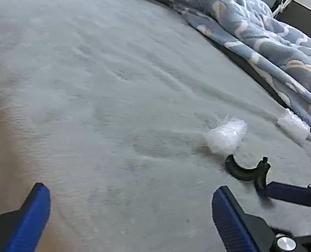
how far behind pixel (x=55, y=134), depth-wise, is the grey bed at (x=89, y=101)? (Unit: mm)

51

How do pixel (x=95, y=90) and pixel (x=123, y=24) compare, which is closer to the camera?

pixel (x=95, y=90)

From this vantage point, how far off is pixel (x=263, y=47)? (Unit: mm)

610

Distance of pixel (x=267, y=134) from the lens? (Unit: mm)

413

I'd like to know which is nearer the camera: pixel (x=101, y=85) or pixel (x=132, y=16).

pixel (x=101, y=85)

